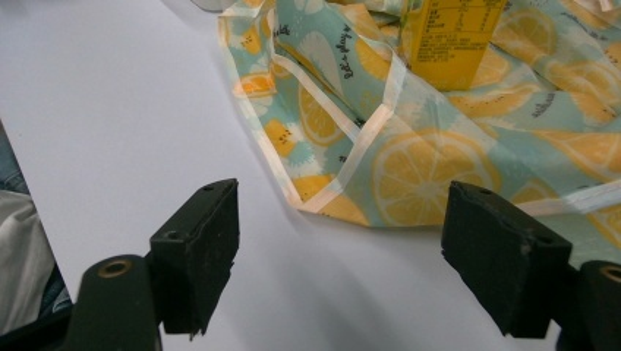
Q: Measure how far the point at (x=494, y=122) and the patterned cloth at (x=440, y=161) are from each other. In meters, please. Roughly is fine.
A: roughly 0.07 meters
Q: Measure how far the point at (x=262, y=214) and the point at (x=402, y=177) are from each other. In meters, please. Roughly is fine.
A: roughly 0.07 meters
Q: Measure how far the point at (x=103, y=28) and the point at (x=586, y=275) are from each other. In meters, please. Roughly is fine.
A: roughly 0.35 meters
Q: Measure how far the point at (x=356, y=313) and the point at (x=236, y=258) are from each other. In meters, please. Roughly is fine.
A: roughly 0.06 meters
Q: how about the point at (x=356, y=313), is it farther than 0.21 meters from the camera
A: nope
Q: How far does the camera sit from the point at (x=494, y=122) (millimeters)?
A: roughly 166 millimeters
